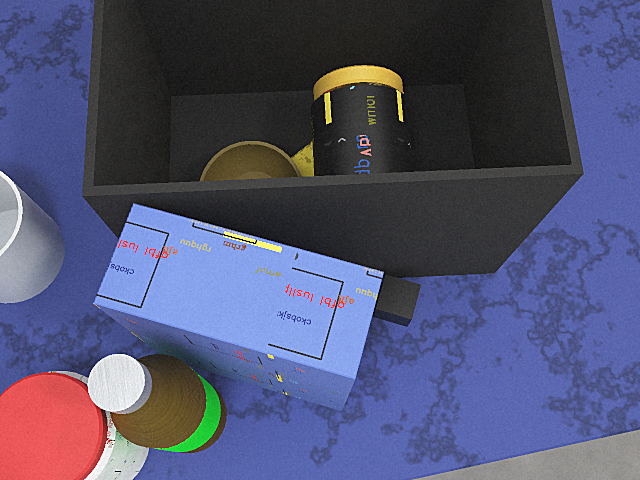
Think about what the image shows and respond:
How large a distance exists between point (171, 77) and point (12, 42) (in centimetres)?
18.6

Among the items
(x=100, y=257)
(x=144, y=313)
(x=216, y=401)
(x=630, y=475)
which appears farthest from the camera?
(x=630, y=475)

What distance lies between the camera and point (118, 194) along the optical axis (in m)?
0.41

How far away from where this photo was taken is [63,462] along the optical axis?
1.470ft

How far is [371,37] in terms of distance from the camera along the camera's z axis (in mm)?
603

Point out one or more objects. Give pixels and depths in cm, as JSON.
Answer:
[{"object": "bottle", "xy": [158, 402], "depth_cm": 40.2}]

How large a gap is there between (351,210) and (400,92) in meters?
0.15

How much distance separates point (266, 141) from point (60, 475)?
34.8 centimetres

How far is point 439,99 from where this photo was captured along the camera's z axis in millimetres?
678

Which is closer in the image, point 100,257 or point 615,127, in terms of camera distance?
point 100,257

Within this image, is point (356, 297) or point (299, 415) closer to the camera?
point (356, 297)

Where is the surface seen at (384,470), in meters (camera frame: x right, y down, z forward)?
(0.053, 0.190, 0.571)

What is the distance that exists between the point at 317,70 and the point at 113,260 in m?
0.32

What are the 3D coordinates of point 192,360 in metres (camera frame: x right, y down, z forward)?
(-0.100, 0.094, 0.543)

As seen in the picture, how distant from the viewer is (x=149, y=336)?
473 mm

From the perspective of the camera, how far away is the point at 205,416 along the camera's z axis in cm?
47.9

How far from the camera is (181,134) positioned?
26.18 inches

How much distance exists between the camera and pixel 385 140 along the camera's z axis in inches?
21.25
